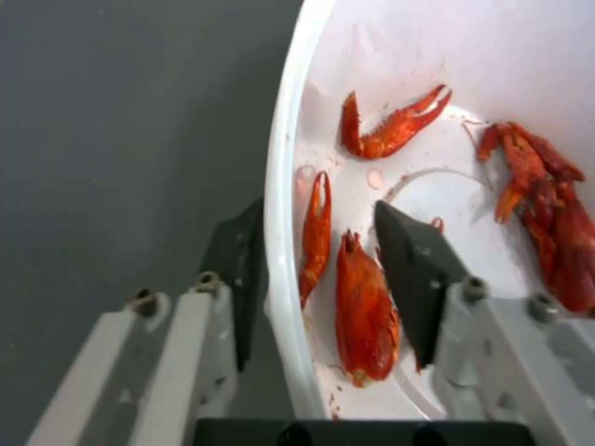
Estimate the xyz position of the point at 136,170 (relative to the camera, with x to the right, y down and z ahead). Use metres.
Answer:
(-0.091, -0.022, 0.168)

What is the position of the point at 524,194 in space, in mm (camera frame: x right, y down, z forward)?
(132, -12, 173)

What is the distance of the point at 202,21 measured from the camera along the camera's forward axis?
0.205 metres

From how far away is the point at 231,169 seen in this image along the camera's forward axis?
0.179 m

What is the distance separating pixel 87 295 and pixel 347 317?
125 millimetres

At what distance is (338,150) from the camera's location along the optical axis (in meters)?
0.168

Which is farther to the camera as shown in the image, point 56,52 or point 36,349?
point 56,52

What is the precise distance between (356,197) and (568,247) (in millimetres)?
112

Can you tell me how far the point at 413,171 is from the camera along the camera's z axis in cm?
18.0

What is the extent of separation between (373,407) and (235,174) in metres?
0.120

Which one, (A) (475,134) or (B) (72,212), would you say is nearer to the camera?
(B) (72,212)

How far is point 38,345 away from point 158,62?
0.134 m

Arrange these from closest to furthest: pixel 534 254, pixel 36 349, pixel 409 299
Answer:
pixel 409 299, pixel 36 349, pixel 534 254

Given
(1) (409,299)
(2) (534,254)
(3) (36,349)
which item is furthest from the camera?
(2) (534,254)

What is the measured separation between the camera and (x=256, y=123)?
192 mm

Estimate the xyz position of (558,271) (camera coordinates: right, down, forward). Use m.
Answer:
(0.140, 0.019, 0.161)

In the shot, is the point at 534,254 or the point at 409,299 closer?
the point at 409,299

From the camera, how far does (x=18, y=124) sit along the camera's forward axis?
16.0cm

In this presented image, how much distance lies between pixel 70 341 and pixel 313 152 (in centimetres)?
13.5

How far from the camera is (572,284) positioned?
0.155 meters

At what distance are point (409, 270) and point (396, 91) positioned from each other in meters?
0.099

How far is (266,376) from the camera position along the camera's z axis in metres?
0.151

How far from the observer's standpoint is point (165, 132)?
0.177m
